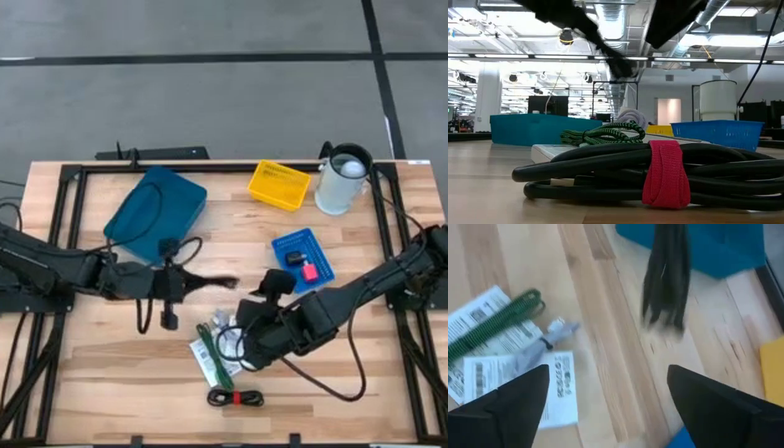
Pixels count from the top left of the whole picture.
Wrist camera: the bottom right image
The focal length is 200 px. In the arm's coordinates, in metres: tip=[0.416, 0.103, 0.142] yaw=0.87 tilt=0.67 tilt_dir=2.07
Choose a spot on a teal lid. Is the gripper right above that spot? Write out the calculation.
Teal lid: pixel (714, 246)
Where the gripper would land: (567, 381)
Error right in the picture ≈ 0.218 m
Error up in the picture ≈ 0.205 m
Picture right, in the arm's axes = (cos(yaw), sin(yaw)) = (cos(0.87), sin(0.87)) = (0.645, 0.764)
Picture up, in the arm's axes = (-sin(yaw), cos(yaw)) = (-0.764, 0.645)
Move = error right · picture right + error up · picture up = 0.218 · (0.645, 0.764) + 0.205 · (-0.764, 0.645) = (-0.016, 0.299) m
New position = tip + move = (0.416, 0.103) + (-0.016, 0.299) = (0.400, 0.402) m
Distance to move = √((-0.016)² + 0.299²) = 0.299 m
Lined up (within 0.02 m)? 0.299 ≥ 0.02, so no
